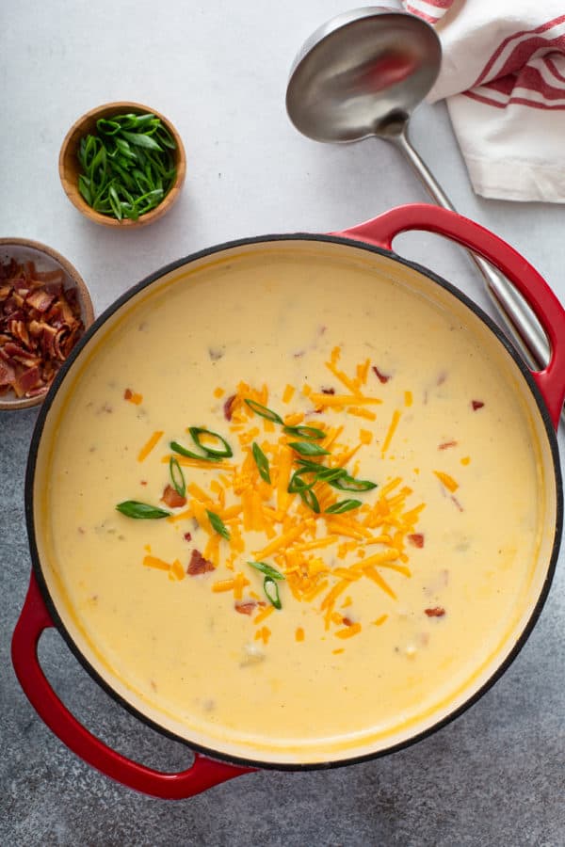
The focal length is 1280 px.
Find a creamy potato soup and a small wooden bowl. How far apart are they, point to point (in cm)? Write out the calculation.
Creamy potato soup: at (291, 504), depth ≈ 64.5 cm
Small wooden bowl: at (74, 167), depth ≈ 70.3 cm
Gap across the image ≈ 21.8 cm
Depth gap = 70.3 - 64.5 = 5.8 cm
Straight-line distance = √(gap across the image² + depth gap²) = √(21.8² + 5.8²) = 22.6 cm
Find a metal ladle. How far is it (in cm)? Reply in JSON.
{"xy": [379, 105], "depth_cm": 70.8}
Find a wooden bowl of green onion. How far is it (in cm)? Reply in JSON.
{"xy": [122, 165], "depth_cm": 69.3}
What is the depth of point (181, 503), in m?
0.647
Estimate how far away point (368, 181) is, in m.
0.725
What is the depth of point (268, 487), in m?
0.645
